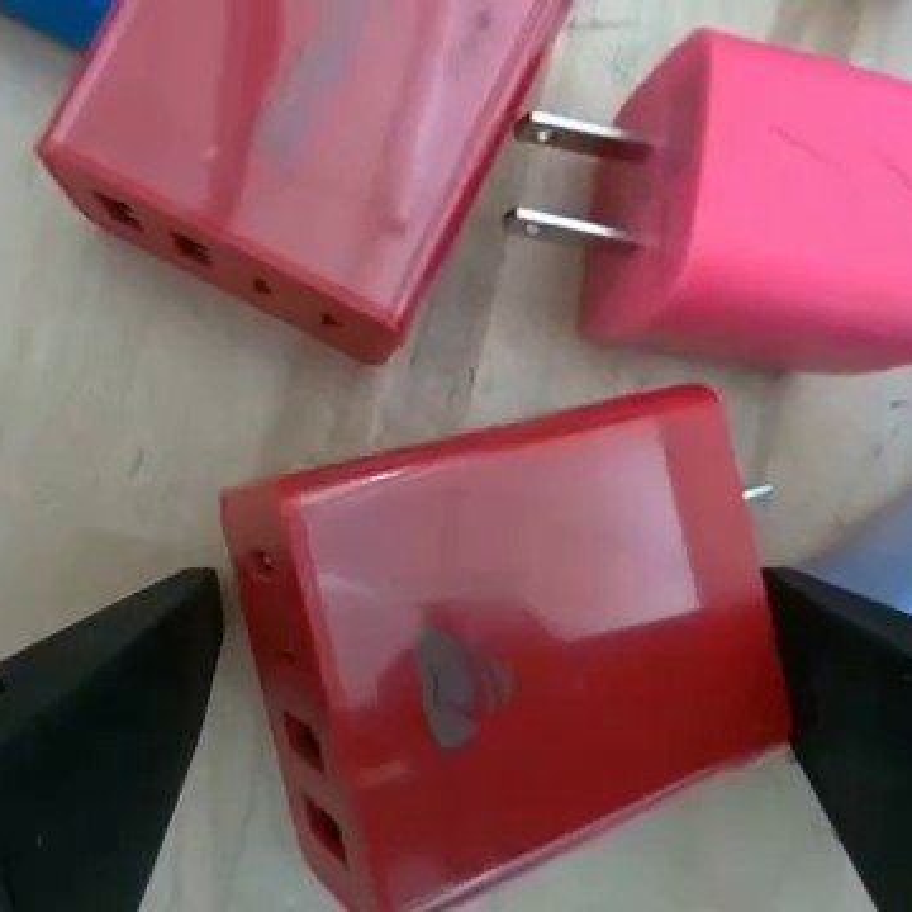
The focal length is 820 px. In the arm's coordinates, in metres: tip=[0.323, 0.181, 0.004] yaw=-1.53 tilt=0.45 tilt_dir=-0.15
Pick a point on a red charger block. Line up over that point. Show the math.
Red charger block: at (497, 578)
Going straight down, the gripper lands at: (484, 598)
Gap right in the picture ≈ -0.003 m
Gap up in the picture ≈ 0.004 m
Picture right, in the arm's axes = (cos(yaw), sin(yaw)) = (cos(-1.53), sin(-1.53)) = (0.041, -0.999)
Picture up, in the arm's axes = (-sin(yaw), cos(yaw)) = (0.999, 0.041)
Move = gap right · picture right + gap up · picture up = -0.003 · (0.041, -0.999) + 0.004 · (0.999, 0.041) = (0.004, 0.003) m
New position = tip + move = (0.323, 0.181) + (0.004, 0.003) = (0.327, 0.184) m
Distance to move = √(0.004² + 0.003²) = 0.005 m
Already lined up (within 0.02 m)? 0.005 < 0.02, so yes
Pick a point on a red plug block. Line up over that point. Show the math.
Red plug block: at (791, 229)
Going straight down, the gripper lands at: (484, 598)
Gap right in the picture ≈ 0.029 m
Gap up in the picture ≈ 0.041 m
Picture right, in the arm's axes = (cos(yaw), sin(yaw)) = (cos(-1.53), sin(-1.53)) = (0.041, -0.999)
Picture up, in the arm's axes = (-sin(yaw), cos(yaw)) = (0.999, 0.041)
Move = gap right · picture right + gap up · picture up = 0.029 · (0.041, -0.999) + 0.041 · (0.999, 0.041) = (0.042, -0.027) m
New position = tip + move = (0.323, 0.181) + (0.042, -0.027) = (0.365, 0.154) m
Distance to move = √(0.042² + (-0.027)²) = 0.050 m
Already lined up (within 0.02 m)? 0.050 ≥ 0.02, so no
